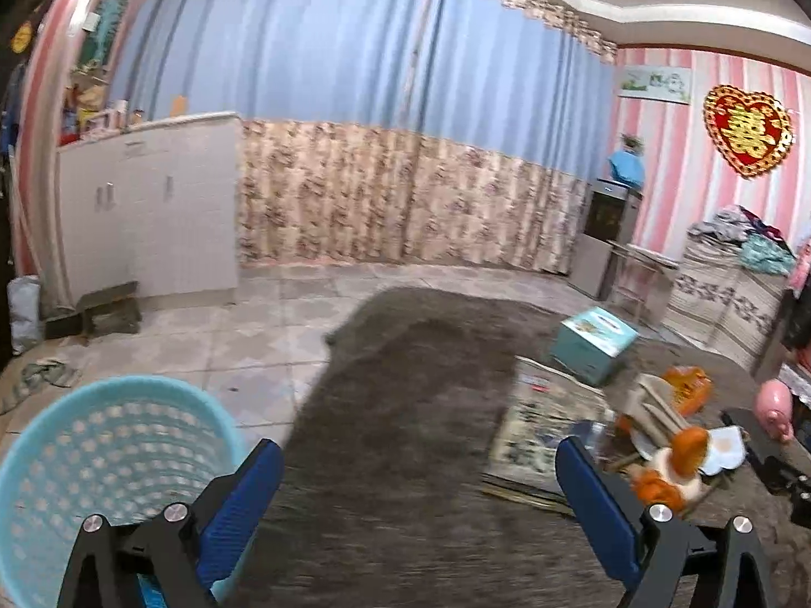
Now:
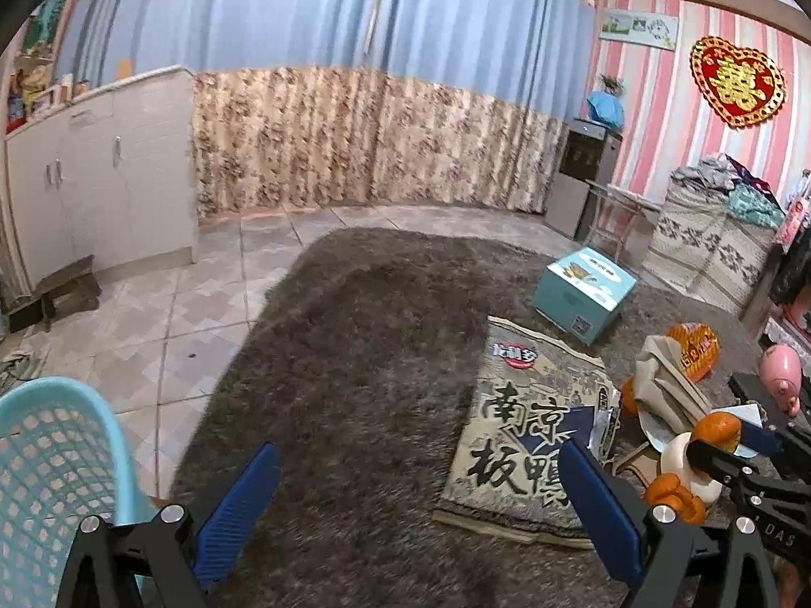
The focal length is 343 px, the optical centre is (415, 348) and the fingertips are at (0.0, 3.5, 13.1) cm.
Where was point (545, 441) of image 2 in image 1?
[555, 439]
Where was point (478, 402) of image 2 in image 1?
[509, 411]
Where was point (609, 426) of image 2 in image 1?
[603, 432]
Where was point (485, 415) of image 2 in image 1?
[514, 419]
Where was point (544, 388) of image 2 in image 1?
[557, 405]
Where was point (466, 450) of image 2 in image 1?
[500, 442]
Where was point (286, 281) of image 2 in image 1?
[349, 328]
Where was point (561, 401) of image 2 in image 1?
[570, 415]
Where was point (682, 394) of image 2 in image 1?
[665, 416]
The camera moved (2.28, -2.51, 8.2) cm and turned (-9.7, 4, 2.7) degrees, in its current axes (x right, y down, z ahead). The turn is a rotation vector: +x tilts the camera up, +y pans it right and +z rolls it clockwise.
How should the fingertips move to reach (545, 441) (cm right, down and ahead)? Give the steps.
In image 1: (555, 439)
Lens distortion: small
Corrected for the turn = (555, 439) rotated by (9.7, -4, -2.7) degrees = (527, 372)
Parallax in y = 372 - 441 = -69 px
Pixels from centre = 372 - 348 = 24 px
Depth = (focal length · move down - pixels from centre · move ahead) / parallax = (343 · (-2.51) - 24 · 8.2) / (-69) = (-860.93 - 196.8) / (-69) = -1057.73 / (-69) = 15.3 cm
Right of the camera ≈ 6.4 cm
Down from the camera ≈ 4.6 cm
From the fingertips = (right, down, depth) - fingertips = (6.4, 4.6, 15.3) - (0.0, 3.5, 13.1) = (6.4, 1.1, 2.2) cm
Is that point where the fingertips would close? no
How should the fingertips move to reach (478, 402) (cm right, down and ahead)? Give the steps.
In image 1: (509, 411)
Lens distortion: small
Corrected for the turn = (509, 411) rotated by (9.7, -4, -2.7) degrees = (484, 348)
Parallax in y = 348 - 402 = -54 px
Pixels from centre = 348 - 348 = 0 px
Depth = (focal length · move down - pixels from centre · move ahead) / parallax = (343 · (-2.51) - 0 · 8.2) / (-54) = (-860.93 - 0) / (-54) = -860.93 / (-54) = 15.9 cm
Right of the camera = (x - centre x) · depth / focal length = (478 - 415) · 15.9 / 343 = 2.9 cm
Down from the camera = (y - centre y) · depth / focal length = (402 - 348) · 15.9 / 343 = 2.5 cm
From the fingertips = (right, down, depth) - fingertips = (2.9, 2.5, 15.9) - (0.0, 3.5, 13.1) = (2.9, -1.0, 2.8) cm
Is that point where the fingertips would close? no
